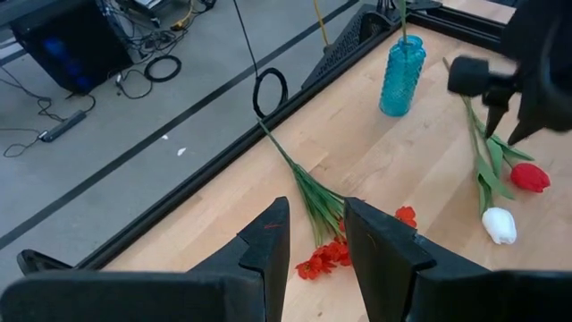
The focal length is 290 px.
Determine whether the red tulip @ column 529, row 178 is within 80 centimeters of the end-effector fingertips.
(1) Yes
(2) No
1
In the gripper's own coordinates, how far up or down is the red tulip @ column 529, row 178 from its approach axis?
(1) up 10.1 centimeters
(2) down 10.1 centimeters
2
